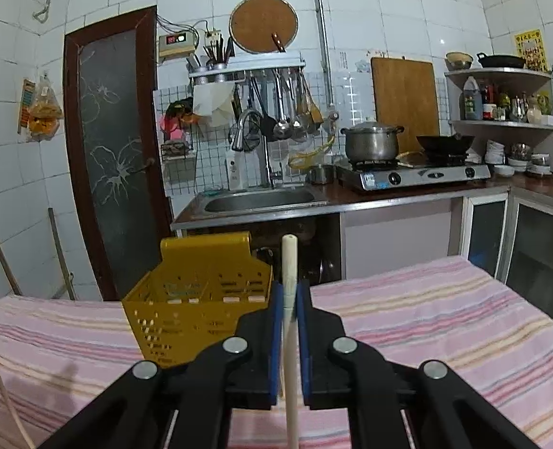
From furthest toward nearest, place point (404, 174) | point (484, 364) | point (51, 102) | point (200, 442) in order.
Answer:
1. point (51, 102)
2. point (404, 174)
3. point (484, 364)
4. point (200, 442)

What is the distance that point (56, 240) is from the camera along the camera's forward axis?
1538mm

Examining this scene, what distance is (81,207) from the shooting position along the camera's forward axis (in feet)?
5.06

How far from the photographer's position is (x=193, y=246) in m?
0.32

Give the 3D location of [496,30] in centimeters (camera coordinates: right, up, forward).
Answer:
(157.8, 138.8, 130.4)

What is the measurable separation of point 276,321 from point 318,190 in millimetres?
1254

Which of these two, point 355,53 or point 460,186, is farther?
point 355,53

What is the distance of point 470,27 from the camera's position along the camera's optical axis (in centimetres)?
137.6

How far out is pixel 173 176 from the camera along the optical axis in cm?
152.6

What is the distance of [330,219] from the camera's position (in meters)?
1.13

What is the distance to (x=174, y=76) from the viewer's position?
136.7 cm

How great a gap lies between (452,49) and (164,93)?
5.988 ft

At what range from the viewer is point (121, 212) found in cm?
158.6

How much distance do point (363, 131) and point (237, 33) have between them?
86.4cm

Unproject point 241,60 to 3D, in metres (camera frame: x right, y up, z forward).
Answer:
(-0.188, 0.843, 1.337)

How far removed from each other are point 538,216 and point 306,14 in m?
1.60

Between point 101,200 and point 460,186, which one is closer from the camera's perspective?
point 460,186

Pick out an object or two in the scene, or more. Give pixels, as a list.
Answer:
- holder (196, 299)
